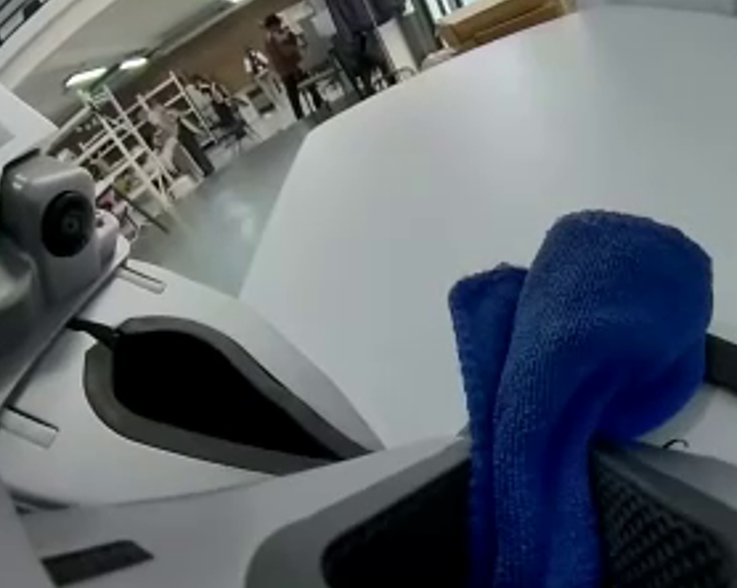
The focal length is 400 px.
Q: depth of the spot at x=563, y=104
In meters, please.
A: 0.289 m
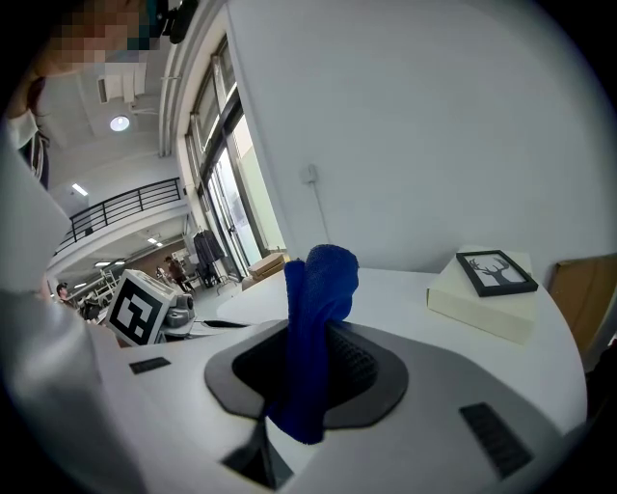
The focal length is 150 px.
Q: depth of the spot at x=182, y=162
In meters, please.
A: 2.802 m
